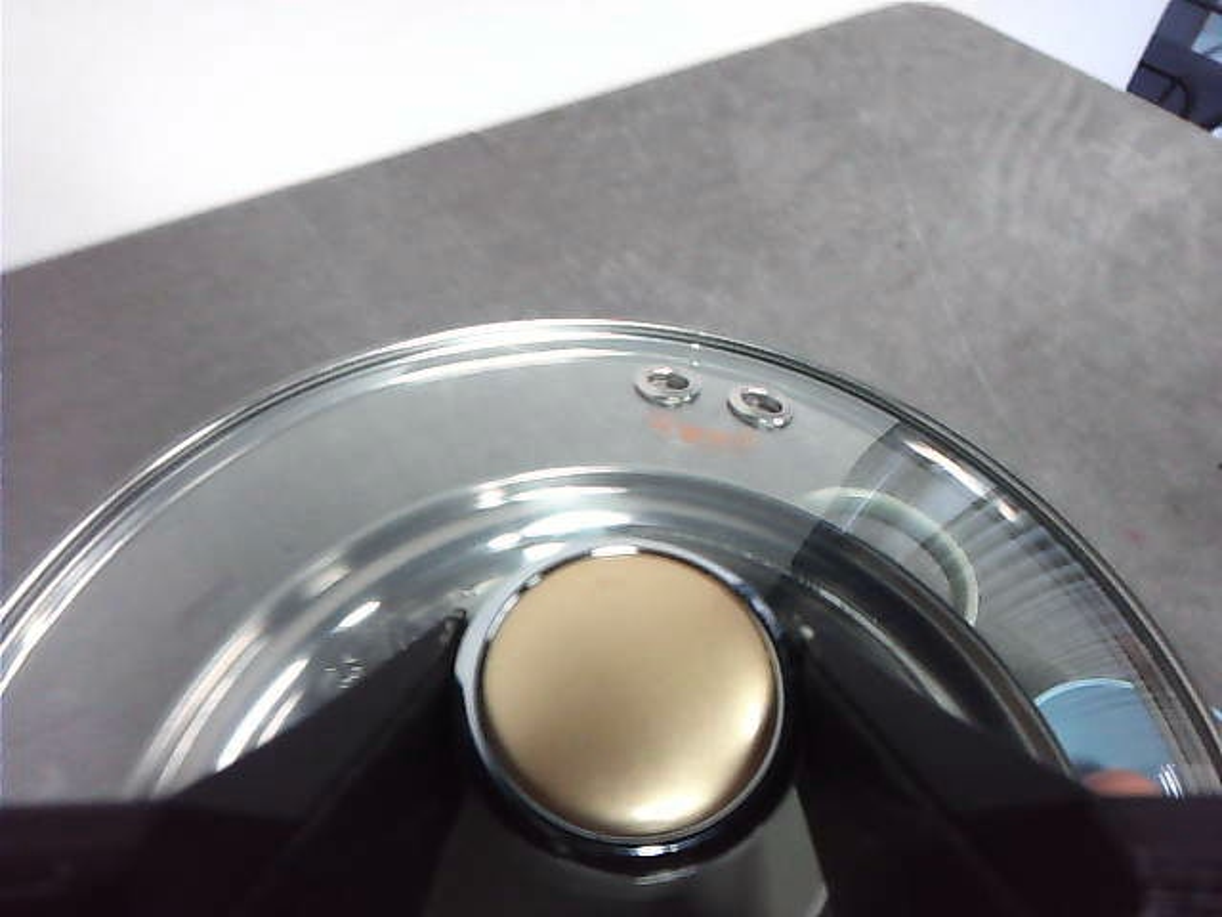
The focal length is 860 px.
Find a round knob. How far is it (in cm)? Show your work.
Pixel: (631, 682)
Opposite edges: (482, 695), (778, 695)
Apparent size = 778 - 482 = 296 px
Actual size ≈ 3.6 cm
Depth = focal length · actual size / apparent size = 860 · 3.6 / 296 = 10.5 cm
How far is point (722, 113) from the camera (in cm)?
70.7
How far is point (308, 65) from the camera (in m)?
0.570
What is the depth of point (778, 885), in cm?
12.0
